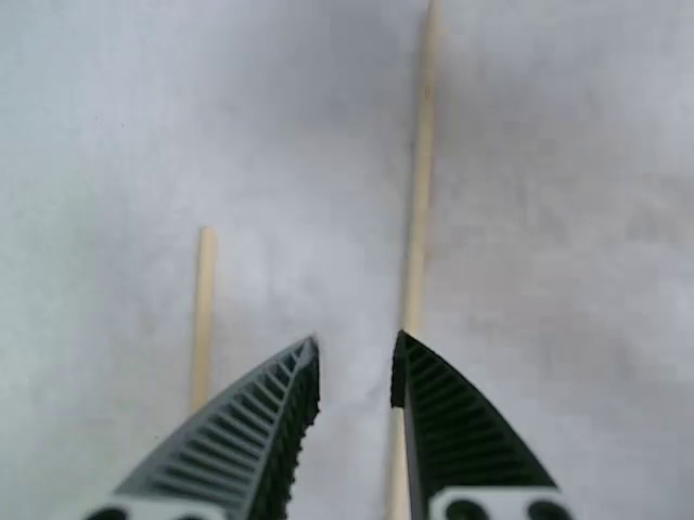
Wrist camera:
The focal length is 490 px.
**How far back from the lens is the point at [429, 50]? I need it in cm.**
It's about 16.1 centimetres away.

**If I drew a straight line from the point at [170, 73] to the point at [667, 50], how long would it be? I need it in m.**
Estimated: 0.162 metres.

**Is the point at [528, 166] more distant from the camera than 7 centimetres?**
yes

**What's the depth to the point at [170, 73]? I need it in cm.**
Approximately 17.7 centimetres.

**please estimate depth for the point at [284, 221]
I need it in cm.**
16.7 centimetres from the camera.

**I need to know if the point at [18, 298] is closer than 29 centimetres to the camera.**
yes

